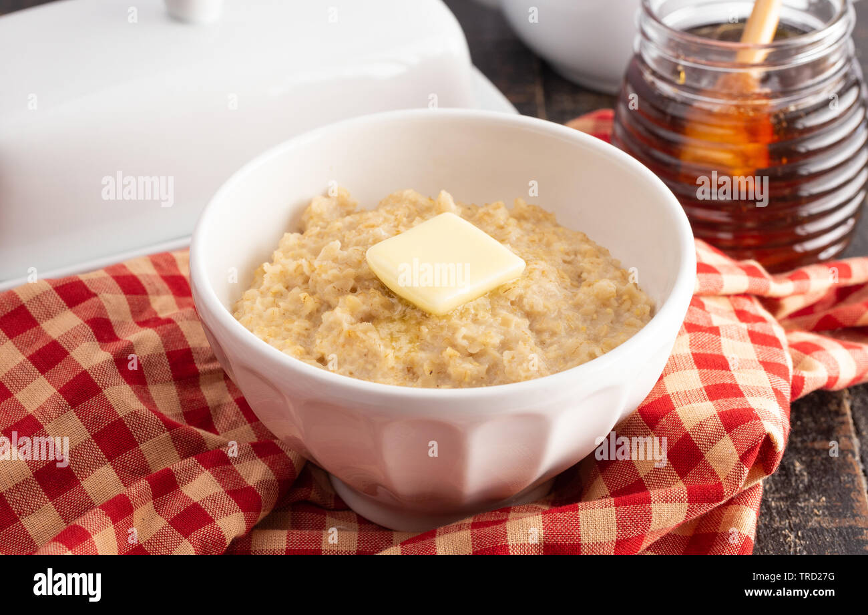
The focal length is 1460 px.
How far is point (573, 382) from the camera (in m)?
0.38
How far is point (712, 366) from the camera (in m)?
0.46
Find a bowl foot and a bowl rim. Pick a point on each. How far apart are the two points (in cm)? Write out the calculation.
Bowl foot: at (424, 519), depth ≈ 43.2 cm
Bowl rim: at (471, 392), depth ≈ 37.1 cm
Offset in the image plane ≈ 4.3 cm
Depth offset = 43.2 − 37.1 = 6.1 cm
Distance = √(offset in the image plane² + depth offset²) = √(4.3² + 6.1²) = 7.5 cm
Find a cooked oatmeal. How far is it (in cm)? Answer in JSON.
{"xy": [450, 345], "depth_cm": 40.2}
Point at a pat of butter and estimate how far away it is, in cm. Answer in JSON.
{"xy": [443, 263], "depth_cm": 41.2}
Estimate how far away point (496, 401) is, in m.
0.37
